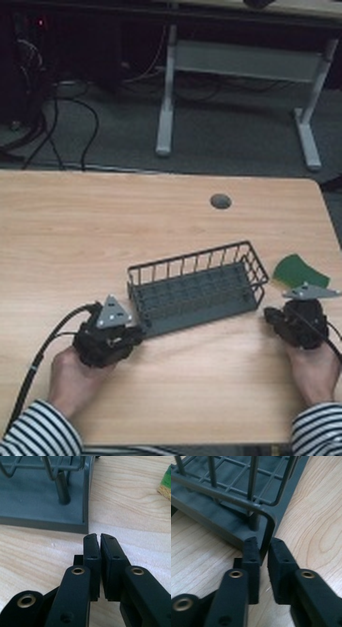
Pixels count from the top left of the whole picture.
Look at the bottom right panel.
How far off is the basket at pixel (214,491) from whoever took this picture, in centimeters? 6.8 cm
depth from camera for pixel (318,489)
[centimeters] 17.9 cm
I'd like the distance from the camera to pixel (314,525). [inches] 6.0 in
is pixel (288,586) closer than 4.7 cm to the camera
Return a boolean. false
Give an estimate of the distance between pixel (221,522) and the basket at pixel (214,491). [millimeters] 28 mm
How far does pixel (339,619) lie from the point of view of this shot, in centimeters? 4.6 cm
